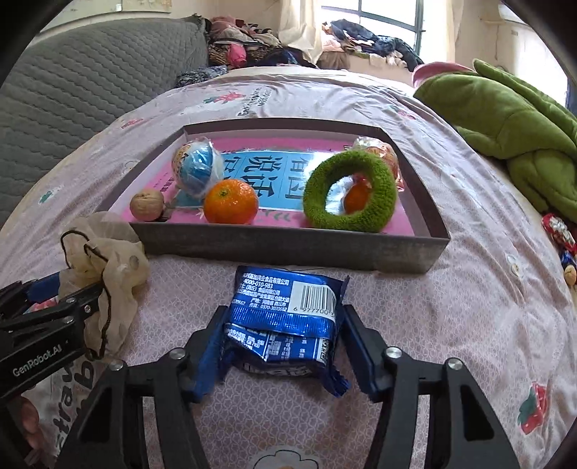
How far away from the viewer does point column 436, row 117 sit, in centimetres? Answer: 39.1 cm
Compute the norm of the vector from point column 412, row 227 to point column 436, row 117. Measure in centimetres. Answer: 48.1 cm
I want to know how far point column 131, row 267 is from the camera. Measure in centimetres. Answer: 10.4 cm
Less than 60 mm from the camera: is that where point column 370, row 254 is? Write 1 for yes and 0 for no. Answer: 0
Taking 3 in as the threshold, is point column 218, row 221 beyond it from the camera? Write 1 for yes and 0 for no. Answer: 1
